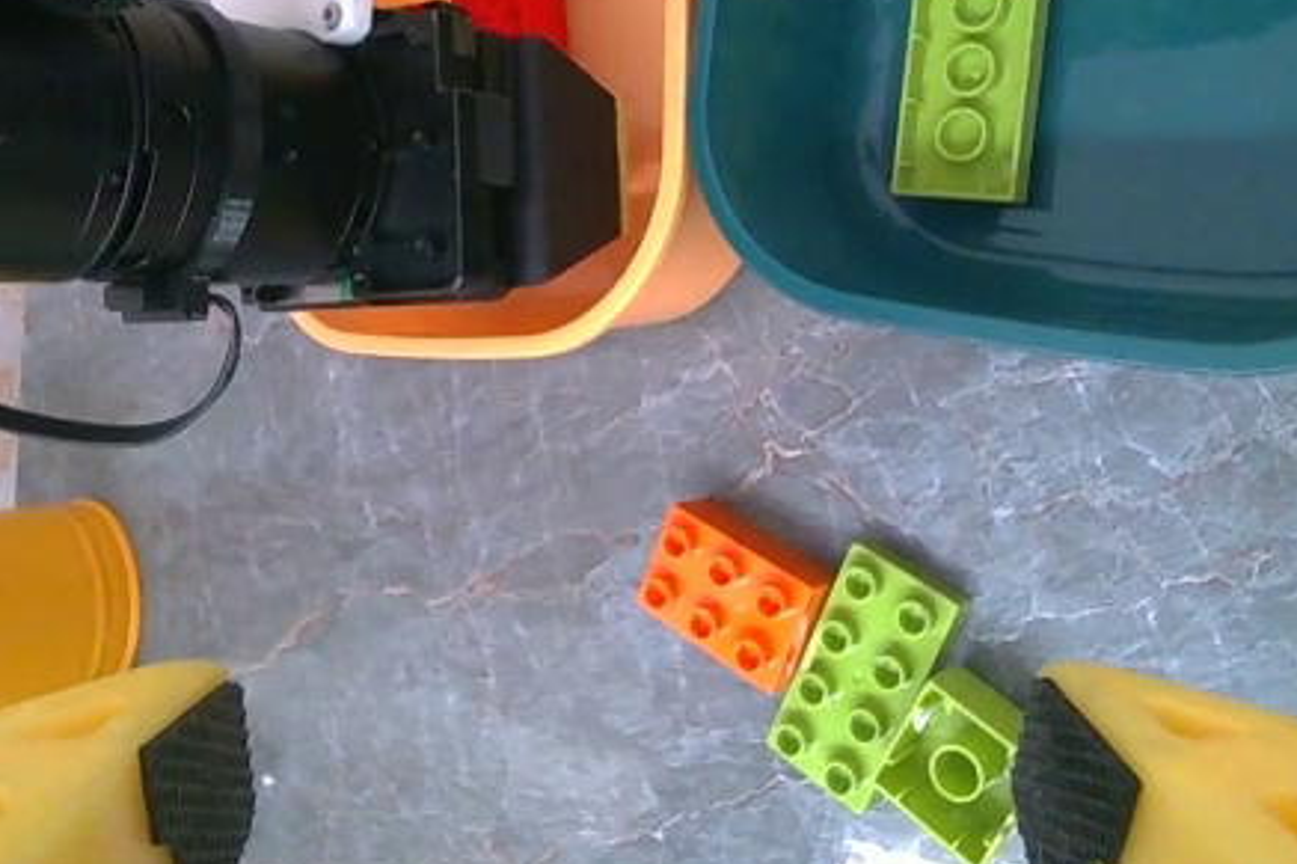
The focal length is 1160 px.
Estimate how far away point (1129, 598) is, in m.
0.269
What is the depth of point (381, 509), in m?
0.424
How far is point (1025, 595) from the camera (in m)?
0.284
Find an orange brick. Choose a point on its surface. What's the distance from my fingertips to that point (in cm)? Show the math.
Where the fingertips would meet: pixel (631, 715), depth ≈ 9.3 cm
Orange brick: pixel (728, 586), depth ≈ 30.9 cm
Forward = object depth − fingertip depth = 30.9 − 9.3 = 21.6 cm
Right of the fingertips ≈ 2.7 cm
Down from the fingertips ≈ 4.7 cm
Distance = √(forward² + right² + down²) = √(21.6² + 2.7² + 4.7²) = 22.3 cm
